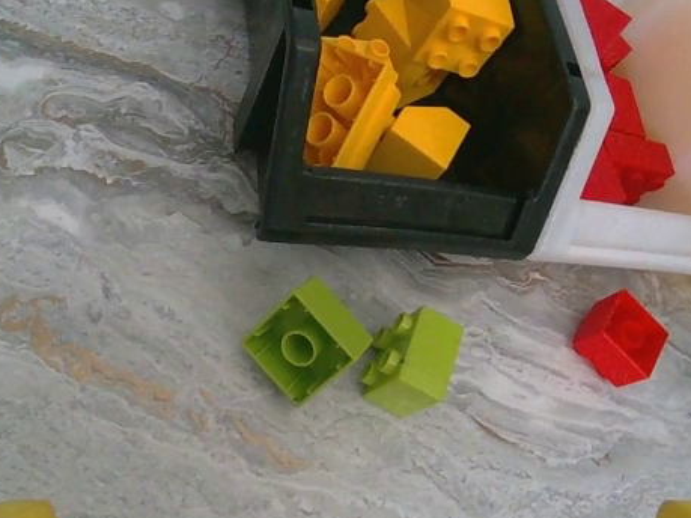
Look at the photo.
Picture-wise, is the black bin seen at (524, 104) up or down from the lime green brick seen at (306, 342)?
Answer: up
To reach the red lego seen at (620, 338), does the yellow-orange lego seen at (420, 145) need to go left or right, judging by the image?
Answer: right
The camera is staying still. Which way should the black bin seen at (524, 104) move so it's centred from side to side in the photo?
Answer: left
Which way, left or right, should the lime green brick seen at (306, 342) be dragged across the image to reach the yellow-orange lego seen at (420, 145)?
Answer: right
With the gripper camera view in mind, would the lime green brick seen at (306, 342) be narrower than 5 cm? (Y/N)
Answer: Y
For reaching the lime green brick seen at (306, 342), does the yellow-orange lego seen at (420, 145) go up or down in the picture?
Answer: down
